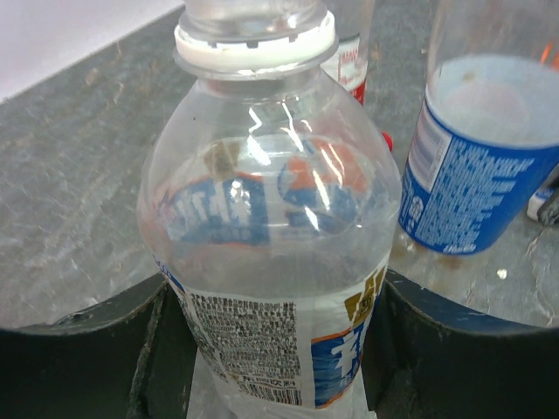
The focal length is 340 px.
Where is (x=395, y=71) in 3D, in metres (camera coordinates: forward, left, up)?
(0.385, -0.125, 0.158)

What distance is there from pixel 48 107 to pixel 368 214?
462 mm

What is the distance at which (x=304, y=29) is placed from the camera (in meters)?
0.07

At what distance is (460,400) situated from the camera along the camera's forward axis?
0.06m

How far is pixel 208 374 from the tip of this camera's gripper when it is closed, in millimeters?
116

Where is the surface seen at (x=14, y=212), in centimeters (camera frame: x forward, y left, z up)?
(31.0, 24.7, -0.2)

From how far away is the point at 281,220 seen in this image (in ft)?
0.24

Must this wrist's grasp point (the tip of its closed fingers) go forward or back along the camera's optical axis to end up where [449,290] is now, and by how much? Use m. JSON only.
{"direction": "forward", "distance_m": 0.083}

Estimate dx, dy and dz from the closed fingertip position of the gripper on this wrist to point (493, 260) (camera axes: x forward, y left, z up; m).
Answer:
(0.092, -0.150, -0.016)

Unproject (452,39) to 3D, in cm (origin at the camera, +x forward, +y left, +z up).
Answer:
(11.2, -5.5, 5.6)

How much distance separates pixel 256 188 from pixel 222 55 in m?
0.03

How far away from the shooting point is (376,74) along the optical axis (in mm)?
385

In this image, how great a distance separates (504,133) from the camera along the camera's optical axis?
115 millimetres

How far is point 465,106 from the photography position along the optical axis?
0.386ft

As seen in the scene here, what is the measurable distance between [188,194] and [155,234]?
0.01 m

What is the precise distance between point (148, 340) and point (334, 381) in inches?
2.14

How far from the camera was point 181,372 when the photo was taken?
4.25 inches

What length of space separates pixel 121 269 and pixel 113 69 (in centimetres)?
30.7

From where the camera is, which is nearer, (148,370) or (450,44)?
(148,370)

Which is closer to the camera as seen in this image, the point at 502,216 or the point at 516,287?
the point at 502,216

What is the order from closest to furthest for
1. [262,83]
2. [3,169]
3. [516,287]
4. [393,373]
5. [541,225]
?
[262,83] → [393,373] → [516,287] → [541,225] → [3,169]

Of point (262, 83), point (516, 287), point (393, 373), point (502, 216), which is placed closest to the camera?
point (262, 83)

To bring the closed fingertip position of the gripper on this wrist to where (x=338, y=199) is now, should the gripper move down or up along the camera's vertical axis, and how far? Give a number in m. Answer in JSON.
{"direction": "up", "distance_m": 0.022}

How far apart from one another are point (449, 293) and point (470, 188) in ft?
0.39

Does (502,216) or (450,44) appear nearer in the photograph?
(450,44)

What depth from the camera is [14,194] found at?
32.4cm

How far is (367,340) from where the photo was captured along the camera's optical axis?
124mm
